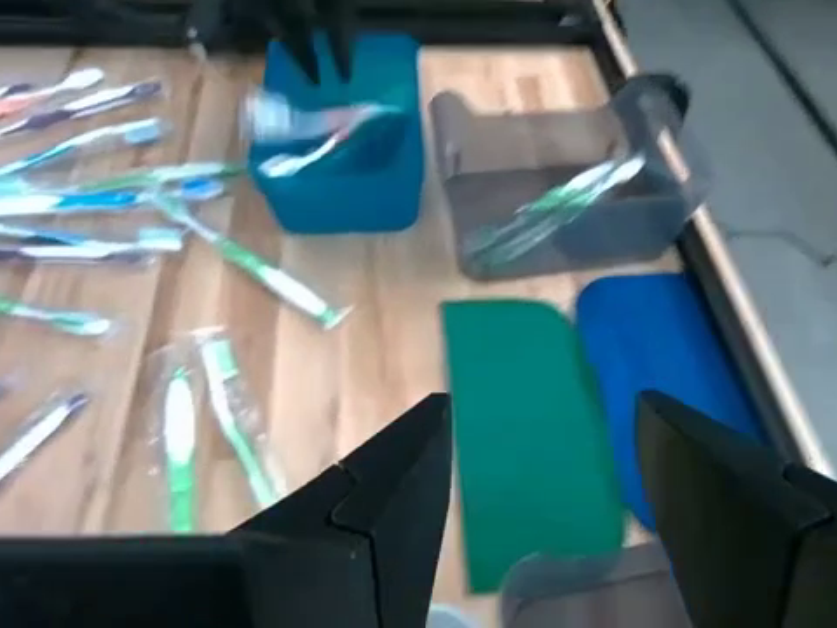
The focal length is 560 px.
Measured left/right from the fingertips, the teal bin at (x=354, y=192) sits 4.7 inches left.
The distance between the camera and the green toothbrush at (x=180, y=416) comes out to 14.0 inches.
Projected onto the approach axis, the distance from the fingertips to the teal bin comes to 12.8 inches.
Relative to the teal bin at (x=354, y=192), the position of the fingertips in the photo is lower.
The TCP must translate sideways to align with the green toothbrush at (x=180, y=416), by 8.4 inches left.
